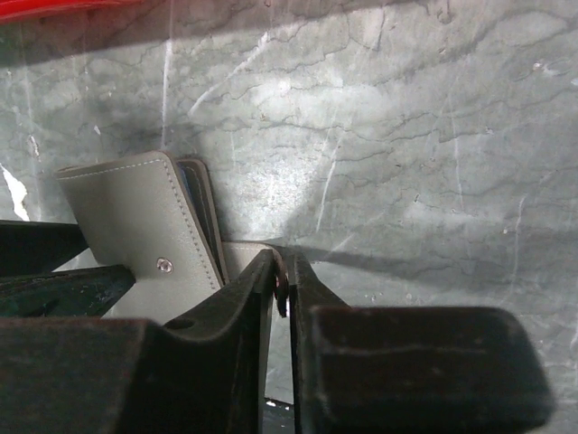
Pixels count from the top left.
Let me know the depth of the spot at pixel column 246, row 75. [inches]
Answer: About 5.1 in from the camera.
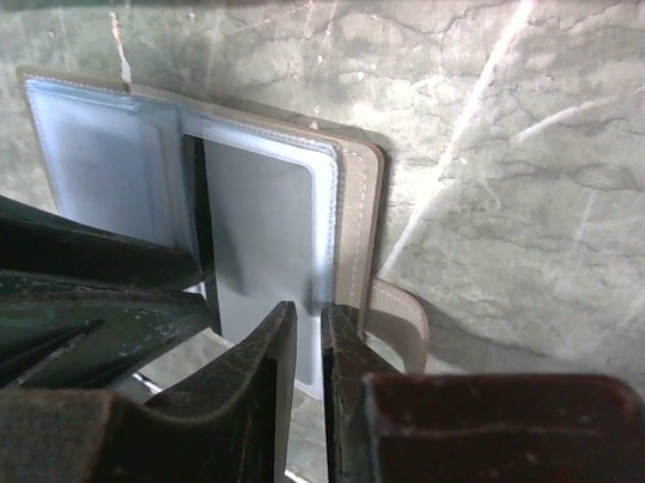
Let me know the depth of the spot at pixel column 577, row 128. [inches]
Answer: About 3.8 in from the camera.
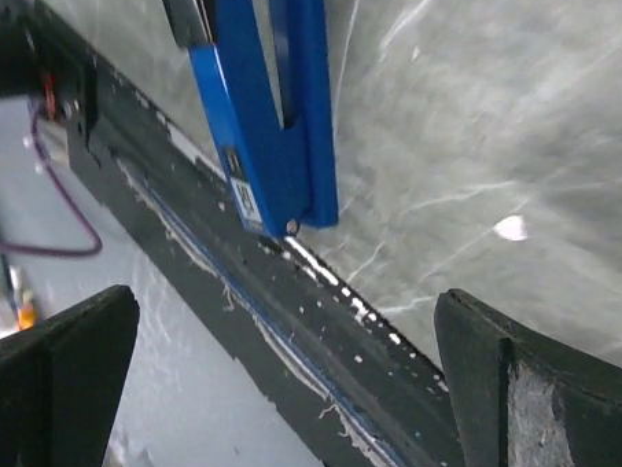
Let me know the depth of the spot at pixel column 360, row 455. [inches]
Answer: About 10.7 in from the camera.
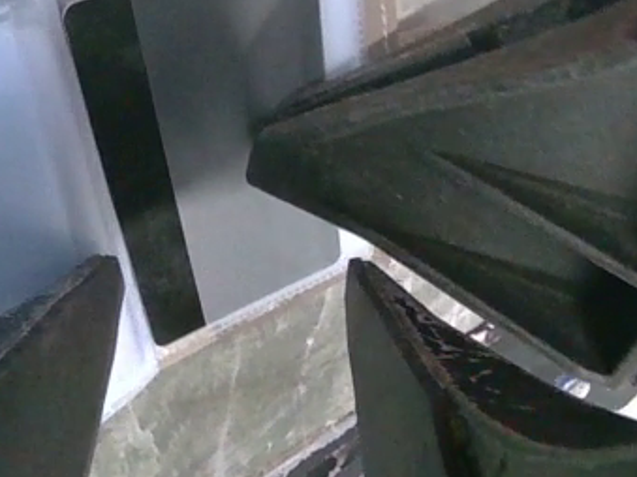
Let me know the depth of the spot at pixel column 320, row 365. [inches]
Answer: About 8.8 in from the camera.
